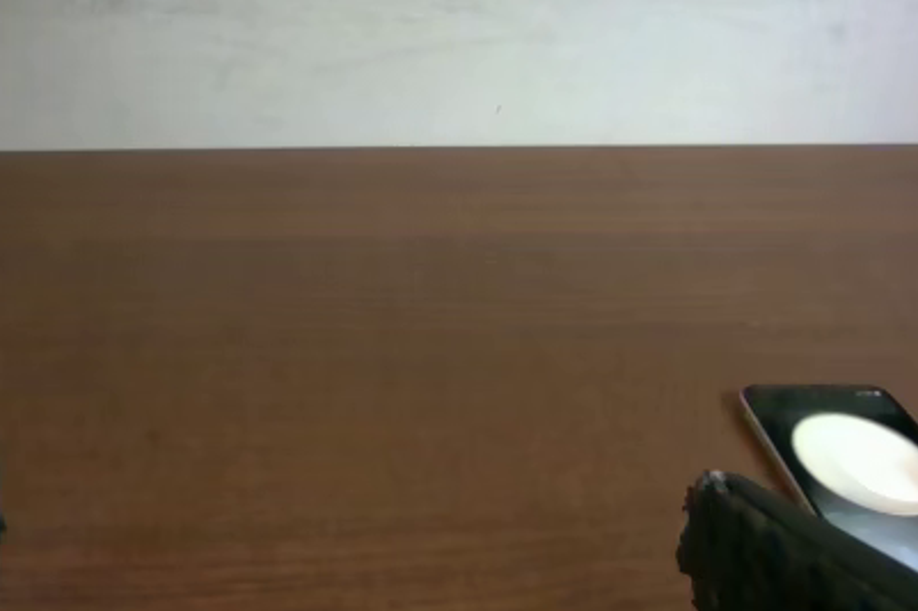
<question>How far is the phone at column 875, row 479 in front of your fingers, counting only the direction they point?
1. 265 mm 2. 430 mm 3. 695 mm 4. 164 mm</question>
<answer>4</answer>
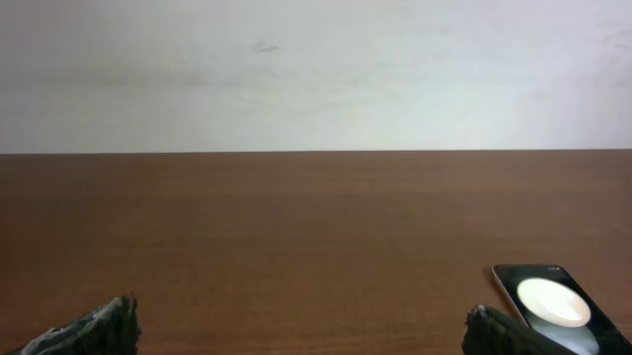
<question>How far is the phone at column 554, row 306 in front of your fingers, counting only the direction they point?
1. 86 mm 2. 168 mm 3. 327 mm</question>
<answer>2</answer>
